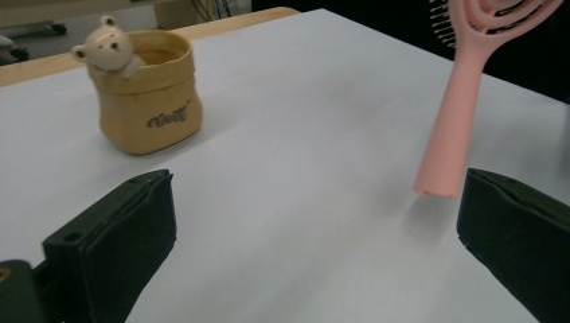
Operator: Where along the depth axis is the hairbrush at pixel [476, 32], counting from the camera? Report lengths in cm. Number only.
Robot: 19.7
Operator: Estimate the distance that separates the handle at pixel [442, 167] and the hairbrush at pixel [476, 32]. Report lengths in cm. Number only.
Robot: 9.4
Operator: Give an estimate of the overall length of the handle. Report lengths in cm. Number only.
Robot: 10.4
